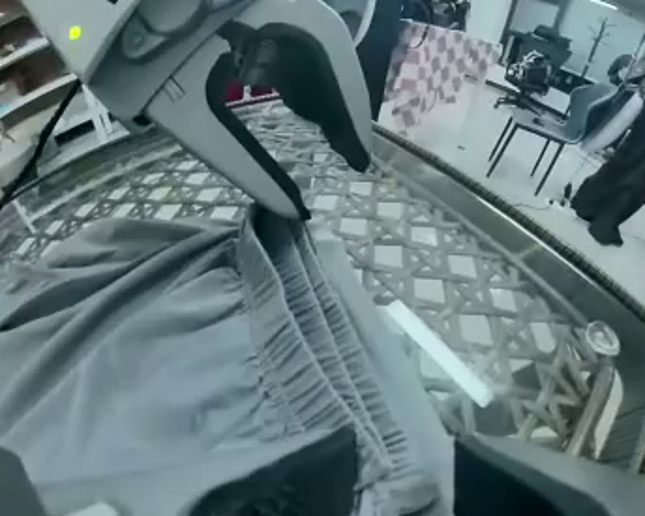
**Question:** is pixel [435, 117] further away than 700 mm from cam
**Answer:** Yes

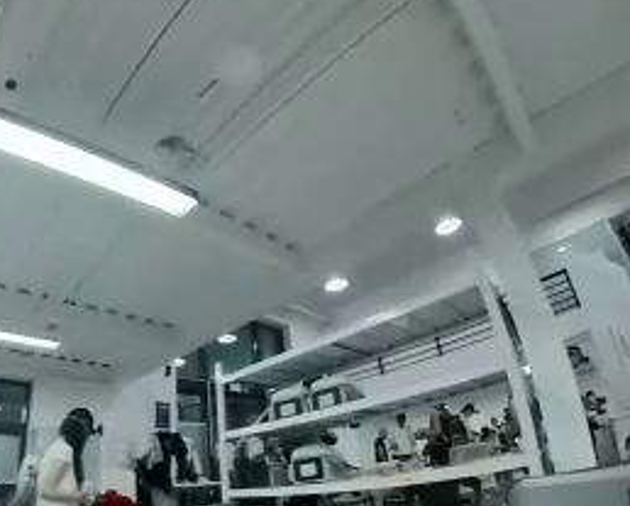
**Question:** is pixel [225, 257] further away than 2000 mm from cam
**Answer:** Yes

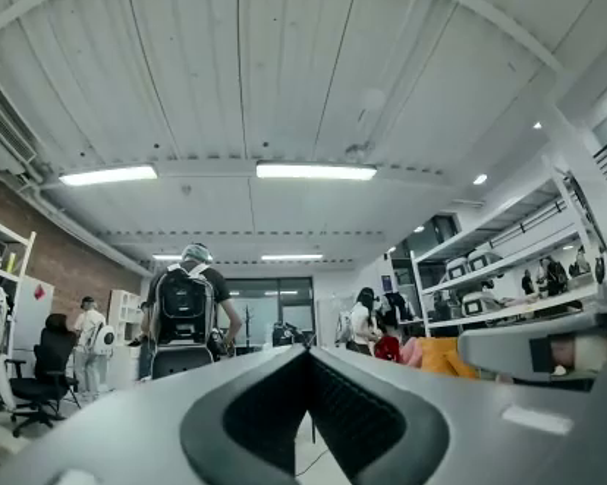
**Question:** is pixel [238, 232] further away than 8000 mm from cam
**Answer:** No

